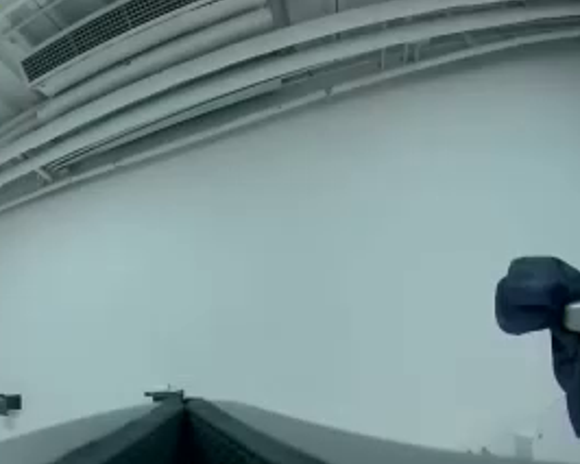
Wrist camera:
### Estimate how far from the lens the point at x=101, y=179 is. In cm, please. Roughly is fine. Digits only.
185

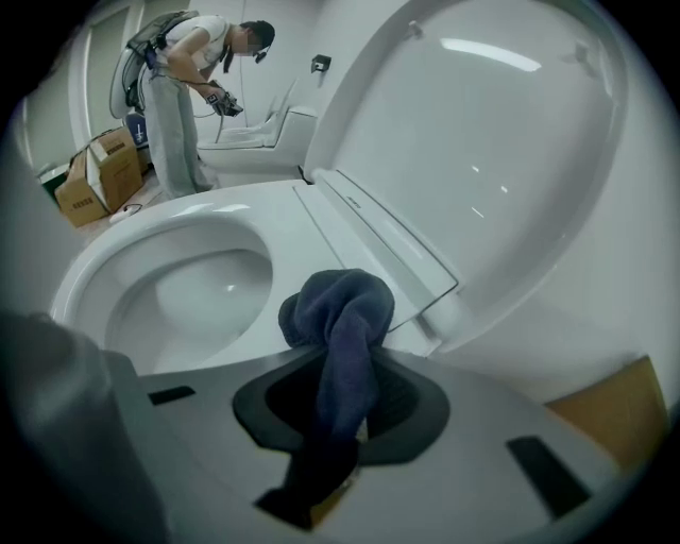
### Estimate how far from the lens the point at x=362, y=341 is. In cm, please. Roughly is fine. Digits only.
9

